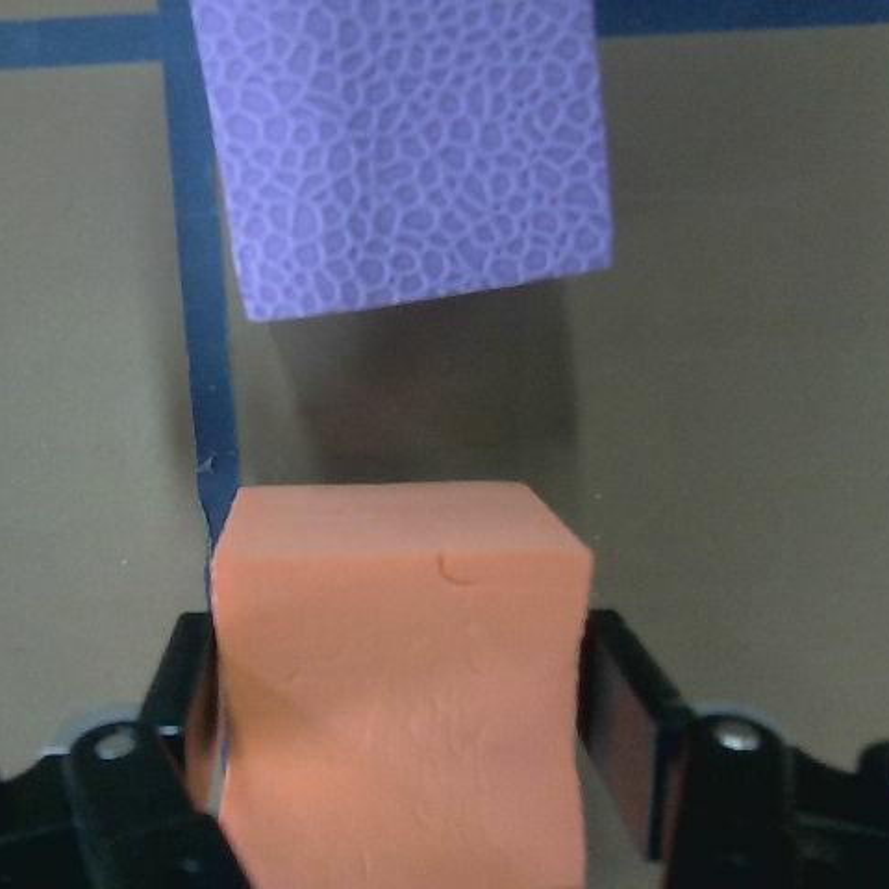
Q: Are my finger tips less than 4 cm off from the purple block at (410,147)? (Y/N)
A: N
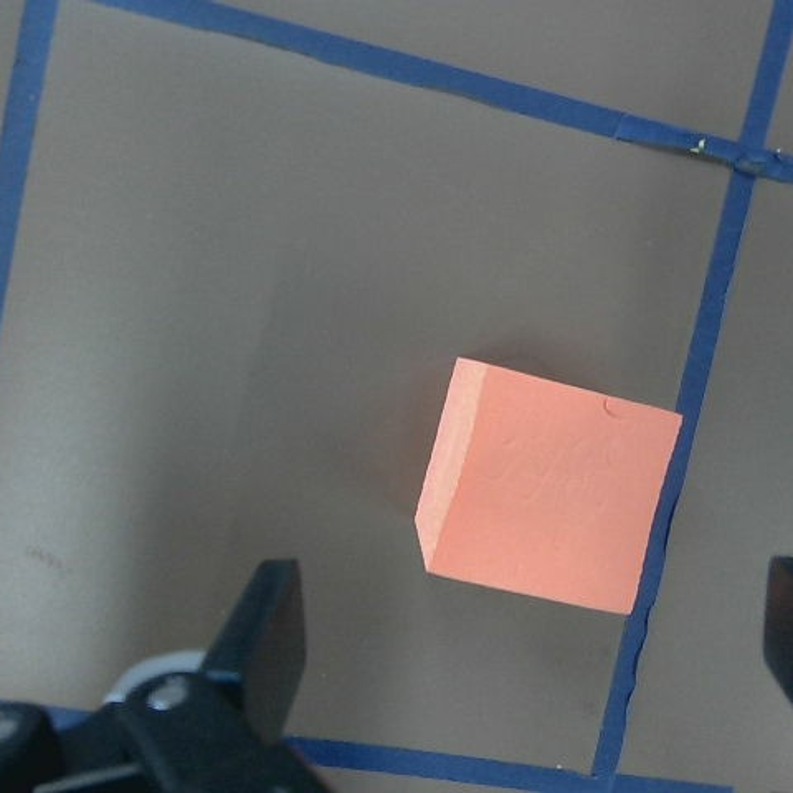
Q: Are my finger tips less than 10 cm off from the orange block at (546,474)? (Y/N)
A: Y
